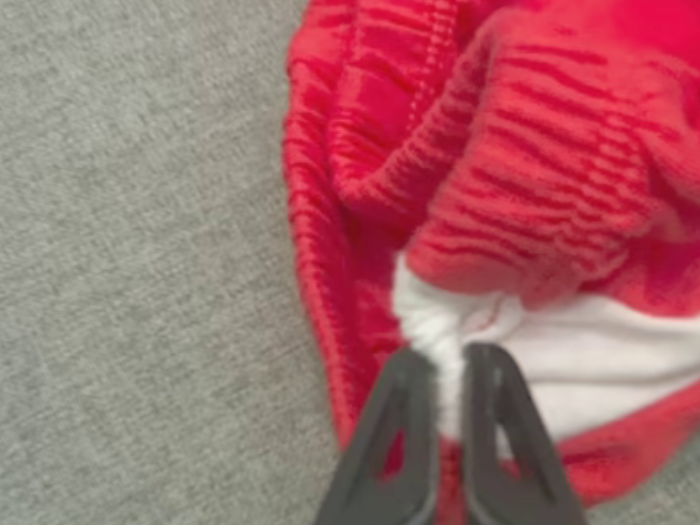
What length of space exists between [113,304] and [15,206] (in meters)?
0.026

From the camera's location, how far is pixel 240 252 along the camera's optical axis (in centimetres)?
15.1

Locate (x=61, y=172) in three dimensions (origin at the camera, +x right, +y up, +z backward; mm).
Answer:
(-50, 16, -158)

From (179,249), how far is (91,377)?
0.026 meters

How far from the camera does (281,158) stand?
160 mm

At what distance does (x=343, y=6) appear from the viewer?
0.163m

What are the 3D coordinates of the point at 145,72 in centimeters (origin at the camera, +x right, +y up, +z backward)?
(-3.7, 3.5, -16.8)

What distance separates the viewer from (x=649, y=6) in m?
0.131

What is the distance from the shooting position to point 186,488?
134mm

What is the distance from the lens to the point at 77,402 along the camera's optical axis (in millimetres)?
139

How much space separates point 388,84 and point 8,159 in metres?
0.068

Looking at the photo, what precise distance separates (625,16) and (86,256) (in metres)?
0.095

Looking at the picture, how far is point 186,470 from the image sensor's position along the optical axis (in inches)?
5.32

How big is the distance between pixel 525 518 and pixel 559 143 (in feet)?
0.139

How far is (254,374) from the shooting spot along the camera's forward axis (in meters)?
0.142

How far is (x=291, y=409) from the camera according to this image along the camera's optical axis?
14.0 centimetres

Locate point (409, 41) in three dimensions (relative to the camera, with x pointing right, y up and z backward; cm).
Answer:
(1.0, 3.7, -15.0)
